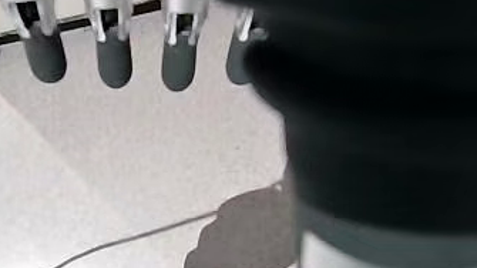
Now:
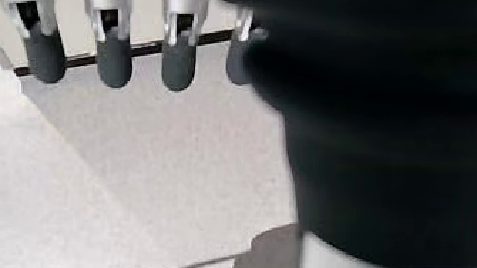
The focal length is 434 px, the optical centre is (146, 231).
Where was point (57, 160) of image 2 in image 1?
[16, 138]
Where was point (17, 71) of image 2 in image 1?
out of view
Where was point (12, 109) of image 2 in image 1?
out of view
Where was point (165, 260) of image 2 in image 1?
[132, 234]
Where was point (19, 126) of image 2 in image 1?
out of view
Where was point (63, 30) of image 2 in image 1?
hidden
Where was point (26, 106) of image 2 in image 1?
out of view
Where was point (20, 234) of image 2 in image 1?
out of view
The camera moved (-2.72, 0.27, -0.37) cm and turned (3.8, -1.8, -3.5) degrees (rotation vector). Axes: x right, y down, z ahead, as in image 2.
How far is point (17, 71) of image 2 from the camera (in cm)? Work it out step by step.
Same point in image 1: out of view, so can't triangulate
Depth ≈ 65.9 cm
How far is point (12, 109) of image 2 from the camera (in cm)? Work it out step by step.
Same point in image 1: out of view, so can't triangulate
Depth ≈ 65.1 cm
